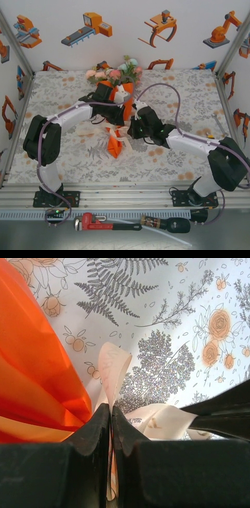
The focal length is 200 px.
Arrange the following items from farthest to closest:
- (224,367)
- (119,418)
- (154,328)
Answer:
(224,367), (154,328), (119,418)

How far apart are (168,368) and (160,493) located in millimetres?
239

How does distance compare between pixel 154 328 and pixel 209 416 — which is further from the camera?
pixel 154 328

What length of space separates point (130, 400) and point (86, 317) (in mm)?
107

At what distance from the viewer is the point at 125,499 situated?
2.18 inches

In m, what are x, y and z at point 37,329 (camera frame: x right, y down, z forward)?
(-0.056, -0.035, 0.127)

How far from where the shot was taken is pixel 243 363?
31.9 cm

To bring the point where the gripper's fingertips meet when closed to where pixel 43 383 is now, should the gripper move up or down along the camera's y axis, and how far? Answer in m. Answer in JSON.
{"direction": "up", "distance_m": 0.019}

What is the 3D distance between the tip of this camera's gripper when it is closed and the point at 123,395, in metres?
0.09

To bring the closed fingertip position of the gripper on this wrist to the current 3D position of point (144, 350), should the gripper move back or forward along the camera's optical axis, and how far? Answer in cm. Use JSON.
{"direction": "forward", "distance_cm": 9.4}

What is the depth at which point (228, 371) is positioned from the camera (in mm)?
307

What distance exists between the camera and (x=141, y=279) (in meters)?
0.23

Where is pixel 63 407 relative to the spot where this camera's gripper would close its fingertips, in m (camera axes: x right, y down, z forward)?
(-0.040, 0.001, 0.016)

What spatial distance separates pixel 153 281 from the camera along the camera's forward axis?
0.771ft

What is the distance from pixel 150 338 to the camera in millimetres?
244

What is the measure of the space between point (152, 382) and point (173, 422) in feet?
0.35

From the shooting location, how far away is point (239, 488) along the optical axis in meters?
0.03

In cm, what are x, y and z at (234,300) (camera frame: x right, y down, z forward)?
(15.1, -11.4, 29.3)

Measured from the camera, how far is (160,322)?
0.25 metres

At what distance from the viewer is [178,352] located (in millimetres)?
264

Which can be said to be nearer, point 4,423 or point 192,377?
point 4,423

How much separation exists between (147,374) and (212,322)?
0.12 meters

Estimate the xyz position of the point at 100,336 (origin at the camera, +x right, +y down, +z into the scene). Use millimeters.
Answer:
(-27, -50, 217)

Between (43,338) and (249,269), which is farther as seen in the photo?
(249,269)

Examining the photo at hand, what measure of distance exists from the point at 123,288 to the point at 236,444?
0.714 ft

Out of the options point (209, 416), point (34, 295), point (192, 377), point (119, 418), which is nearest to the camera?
point (119, 418)

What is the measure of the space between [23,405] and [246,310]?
0.32 metres
